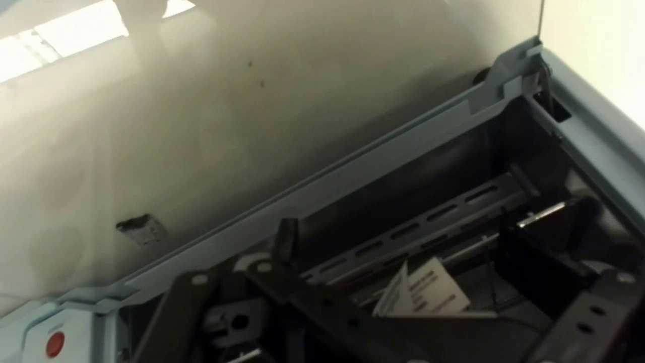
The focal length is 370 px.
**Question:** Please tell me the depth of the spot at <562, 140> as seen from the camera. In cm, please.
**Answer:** 15.0 cm.

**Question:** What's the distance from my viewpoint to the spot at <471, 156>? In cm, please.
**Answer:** Roughly 23.0 cm from the viewpoint.

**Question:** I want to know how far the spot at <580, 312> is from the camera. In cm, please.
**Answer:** 8.7 cm from the camera.

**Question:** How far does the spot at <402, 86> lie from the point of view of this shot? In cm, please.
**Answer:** 19.2 cm from the camera.

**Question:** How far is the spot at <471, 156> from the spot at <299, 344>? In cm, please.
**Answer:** My estimate is 17.5 cm.

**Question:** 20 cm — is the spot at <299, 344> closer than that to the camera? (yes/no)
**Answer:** yes

